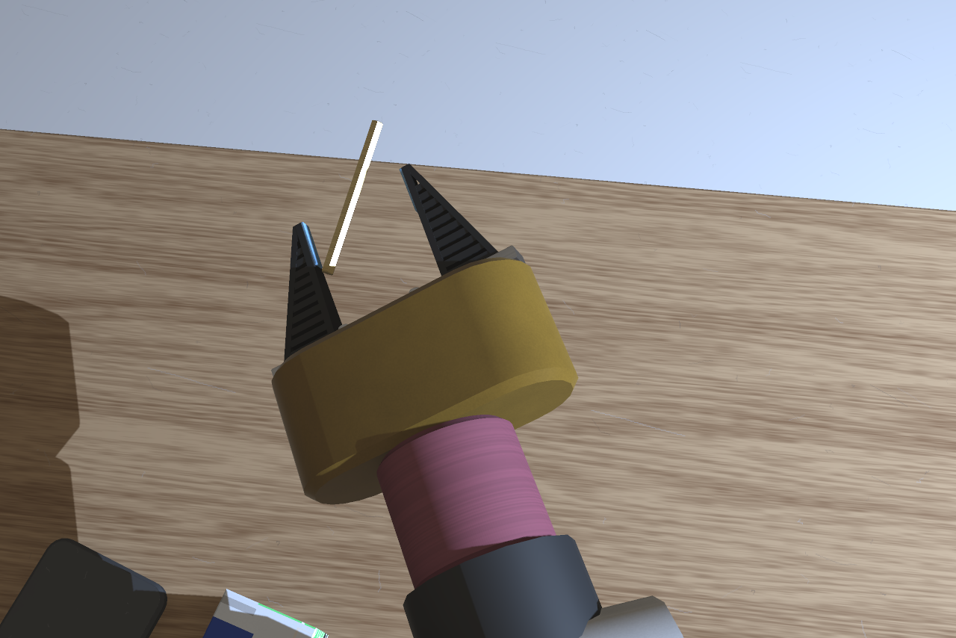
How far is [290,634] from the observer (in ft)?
1.681

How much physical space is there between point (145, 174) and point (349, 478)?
30.8 centimetres

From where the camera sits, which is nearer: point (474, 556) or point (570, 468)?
point (474, 556)

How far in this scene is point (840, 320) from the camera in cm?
61.0

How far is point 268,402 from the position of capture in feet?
1.955

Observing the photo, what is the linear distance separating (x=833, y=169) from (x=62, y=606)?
1174 millimetres

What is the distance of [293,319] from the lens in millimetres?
469

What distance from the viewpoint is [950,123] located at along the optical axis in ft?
4.772

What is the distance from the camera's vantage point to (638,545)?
56.5 cm

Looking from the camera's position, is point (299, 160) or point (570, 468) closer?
point (570, 468)

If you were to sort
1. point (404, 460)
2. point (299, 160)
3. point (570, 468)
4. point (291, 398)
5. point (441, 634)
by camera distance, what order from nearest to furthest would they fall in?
point (441, 634) → point (404, 460) → point (291, 398) → point (570, 468) → point (299, 160)

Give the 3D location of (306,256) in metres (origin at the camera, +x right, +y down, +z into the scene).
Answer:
(-0.077, -0.028, 0.478)

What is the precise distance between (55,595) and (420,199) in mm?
288

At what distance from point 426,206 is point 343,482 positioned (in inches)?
4.88

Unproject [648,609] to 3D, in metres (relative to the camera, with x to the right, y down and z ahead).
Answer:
(0.061, 0.104, 0.381)

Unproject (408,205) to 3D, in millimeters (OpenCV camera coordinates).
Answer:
(-42, -68, 640)

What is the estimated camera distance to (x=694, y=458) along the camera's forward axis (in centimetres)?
58.2

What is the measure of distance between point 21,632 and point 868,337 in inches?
19.05

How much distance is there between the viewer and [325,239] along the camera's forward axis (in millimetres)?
632

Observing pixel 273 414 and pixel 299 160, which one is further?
pixel 299 160

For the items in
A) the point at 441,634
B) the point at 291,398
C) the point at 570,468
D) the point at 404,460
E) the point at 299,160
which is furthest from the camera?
the point at 299,160

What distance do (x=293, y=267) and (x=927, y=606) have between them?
1.206ft

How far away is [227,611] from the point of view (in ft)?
1.695
